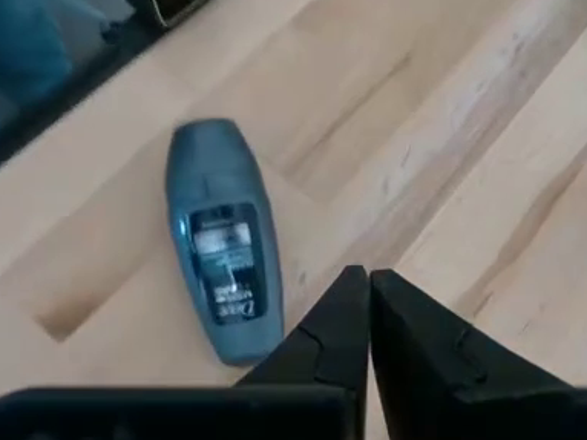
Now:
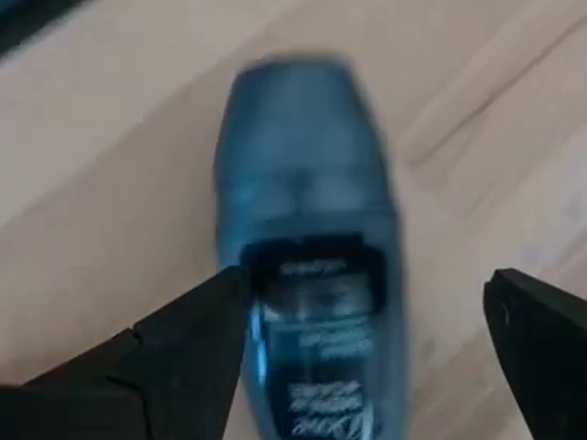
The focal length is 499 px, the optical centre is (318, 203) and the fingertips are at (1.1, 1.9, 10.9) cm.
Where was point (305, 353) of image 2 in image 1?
[220, 269]
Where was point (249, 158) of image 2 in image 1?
[181, 174]
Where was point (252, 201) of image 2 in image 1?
[184, 193]
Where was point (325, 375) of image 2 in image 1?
[232, 281]
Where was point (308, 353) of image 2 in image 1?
[222, 269]
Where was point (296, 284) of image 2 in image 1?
[211, 232]
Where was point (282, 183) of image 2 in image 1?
[198, 182]
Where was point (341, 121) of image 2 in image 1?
[230, 149]
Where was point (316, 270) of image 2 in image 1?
[220, 223]
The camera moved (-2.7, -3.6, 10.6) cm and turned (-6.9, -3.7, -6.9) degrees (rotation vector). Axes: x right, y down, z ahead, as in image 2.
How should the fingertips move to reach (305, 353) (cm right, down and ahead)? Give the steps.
In image 1: (220, 269)
Lens distortion: small
Without the rotation = (220, 269) rotated by (6.9, 3.7, 6.9) degrees = (250, 198)
Parallax in y = 198 − 353 = -155 px
Pixels from centre = 198 − 203 = -5 px
Depth = (focal length × move down − pixels from centre × move ahead) ÷ parallax = (499 × (-3.6) − (-5) × 10.6) ÷ (-155) = (-1796.4 − (-53)) ÷ (-155) = -1743.4 ÷ (-155) = 11.2 cm
Right of the camera = (x − centre x) × depth ÷ focal length = (305 − 318) × 11.2 ÷ 499 = -0.3 cm
Down from the camera = (y − centre y) × depth ÷ focal length = (353 − 203) × 11.2 ÷ 499 = 3.4 cm
Offset = (right, down, depth) − fingertips = (-0.3, 3.4, 11.2) − (1.1, 1.9, 10.9) = (-1.4, 1.5, 0.3) cm
Is that point where the fingertips would close? maybe
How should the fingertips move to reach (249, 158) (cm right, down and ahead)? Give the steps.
In image 1: (181, 174)
Lens distortion: small
Without the rotation = (181, 174) rotated by (6.9, 3.7, 6.9) degrees = (221, 100)
Parallax in y = 100 − 158 = -58 px
Pixels from centre = 100 − 203 = -103 px
Depth = (focal length × move down − pixels from centre × move ahead) ÷ parallax = (499 × (-3.6) − (-103) × 10.6) ÷ (-58) = (-1796.4 − (-1091.8)) ÷ (-58) = -704.6 ÷ (-58) = 12.1 cm
Right of the camera = (x − centre x) × depth ÷ focal length = (249 − 318) × 12.1 ÷ 499 = -1.7 cm
Down from the camera = (y − centre y) × depth ÷ focal length = (158 − 203) × 12.1 ÷ 499 = -1.1 cm
Offset = (right, down, depth) − fingertips = (-1.7, -1.1, 12.1) − (1.1, 1.9, 10.9) = (-2.8, -3.0, 1.2) cm
Is that point where the fingertips would close? no
